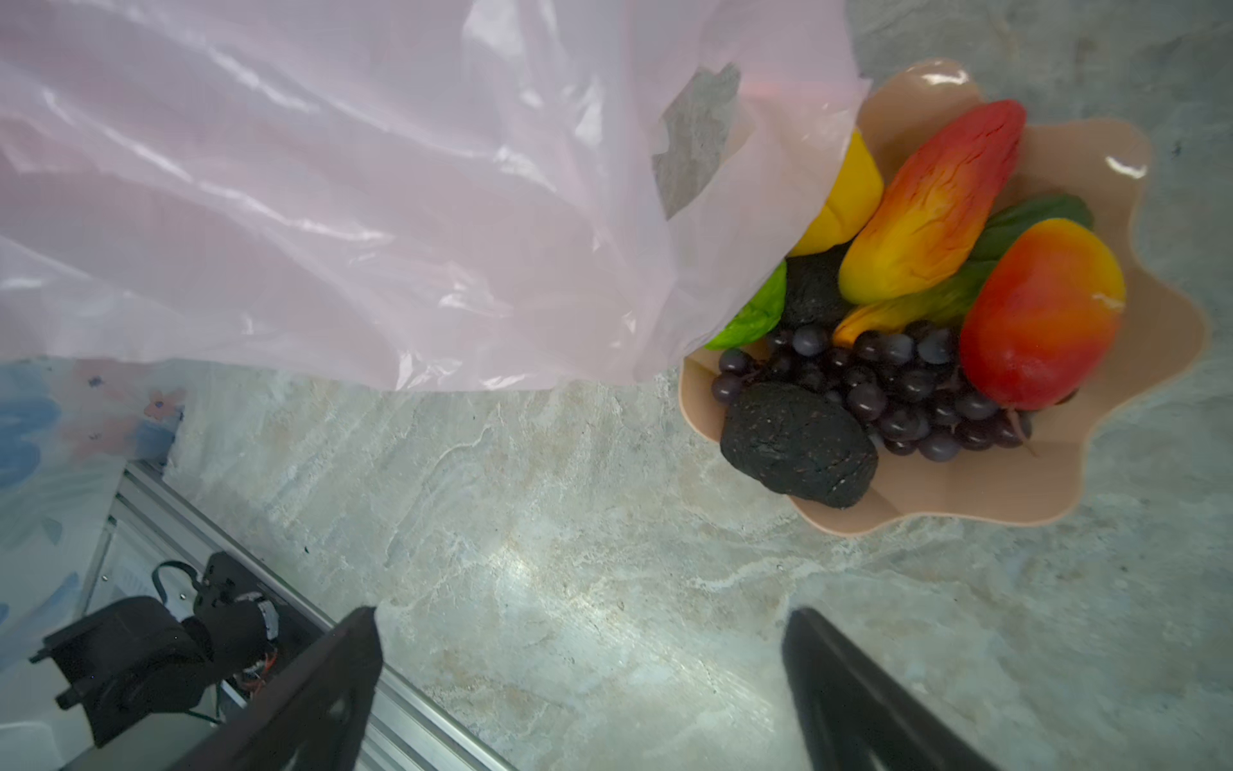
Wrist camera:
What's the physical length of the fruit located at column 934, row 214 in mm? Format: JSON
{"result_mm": 119}
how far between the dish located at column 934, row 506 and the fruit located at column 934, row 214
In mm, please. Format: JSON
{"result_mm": 147}
